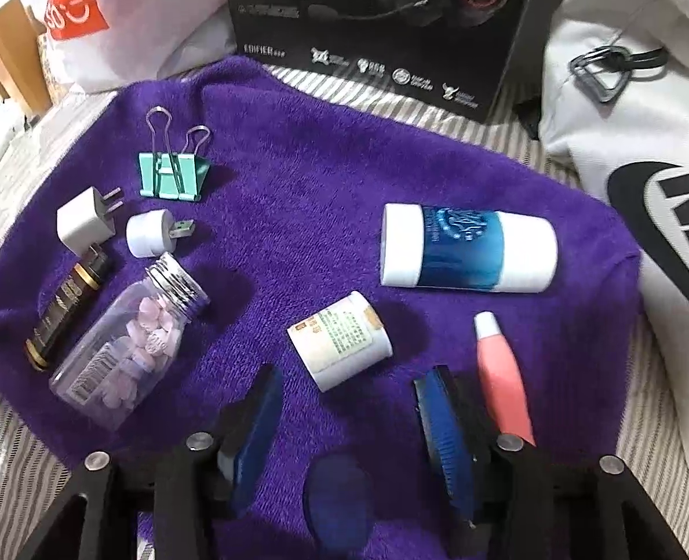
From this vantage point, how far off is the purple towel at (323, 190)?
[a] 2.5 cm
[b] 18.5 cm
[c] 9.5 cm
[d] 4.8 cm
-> [b]
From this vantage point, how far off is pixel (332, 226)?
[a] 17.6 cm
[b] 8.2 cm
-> [a]
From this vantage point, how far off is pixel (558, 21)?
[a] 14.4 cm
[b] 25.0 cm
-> [a]
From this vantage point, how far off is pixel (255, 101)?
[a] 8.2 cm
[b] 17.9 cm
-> [b]
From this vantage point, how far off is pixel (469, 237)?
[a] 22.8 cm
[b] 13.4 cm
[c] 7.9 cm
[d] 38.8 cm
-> [b]
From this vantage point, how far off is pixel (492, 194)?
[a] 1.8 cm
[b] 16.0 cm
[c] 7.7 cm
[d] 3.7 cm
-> [b]
